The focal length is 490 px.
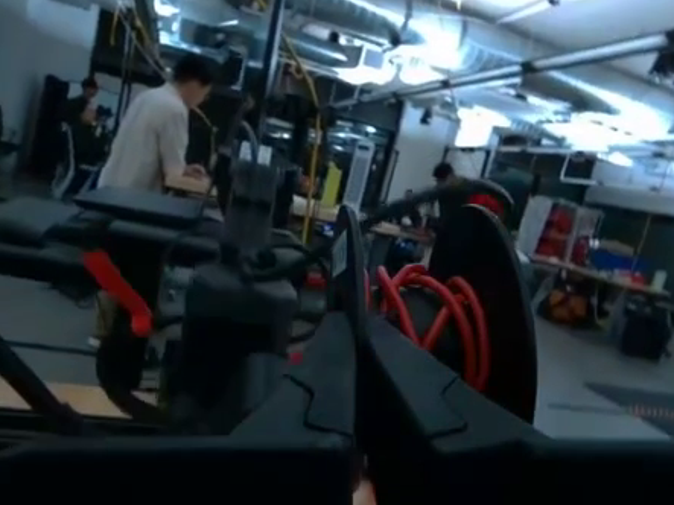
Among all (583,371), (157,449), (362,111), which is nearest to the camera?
(157,449)

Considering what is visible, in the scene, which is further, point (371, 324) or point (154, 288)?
point (154, 288)

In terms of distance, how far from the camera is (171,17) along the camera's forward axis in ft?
15.14

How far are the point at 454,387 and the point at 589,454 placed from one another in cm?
3.5

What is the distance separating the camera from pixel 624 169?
557.1cm

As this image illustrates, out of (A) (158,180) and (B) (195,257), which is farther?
(A) (158,180)

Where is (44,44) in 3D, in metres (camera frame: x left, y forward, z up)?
(2.886, 4.650, 2.051)

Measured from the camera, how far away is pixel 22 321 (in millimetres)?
2615

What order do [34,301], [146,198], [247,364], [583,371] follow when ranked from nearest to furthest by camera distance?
[247,364]
[146,198]
[34,301]
[583,371]

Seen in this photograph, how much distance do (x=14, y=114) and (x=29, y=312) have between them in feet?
9.82

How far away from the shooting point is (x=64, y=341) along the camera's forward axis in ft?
8.25

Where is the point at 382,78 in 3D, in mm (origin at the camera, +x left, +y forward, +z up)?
(-479, 5291, 1859)

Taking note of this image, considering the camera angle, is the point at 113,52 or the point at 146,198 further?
the point at 113,52

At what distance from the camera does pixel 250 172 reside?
43.4 cm

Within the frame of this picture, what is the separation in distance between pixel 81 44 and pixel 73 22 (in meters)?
0.22

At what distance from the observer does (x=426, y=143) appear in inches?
216.35

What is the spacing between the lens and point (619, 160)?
5543mm

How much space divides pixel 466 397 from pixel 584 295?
20.664ft

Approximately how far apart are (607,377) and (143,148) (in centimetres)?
423.7

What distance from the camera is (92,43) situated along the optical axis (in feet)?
15.56

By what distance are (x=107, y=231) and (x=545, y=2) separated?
4139 millimetres

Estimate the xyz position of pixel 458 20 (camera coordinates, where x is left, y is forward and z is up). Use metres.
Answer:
(-1.068, 4.395, 2.048)

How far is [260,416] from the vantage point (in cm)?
6.2
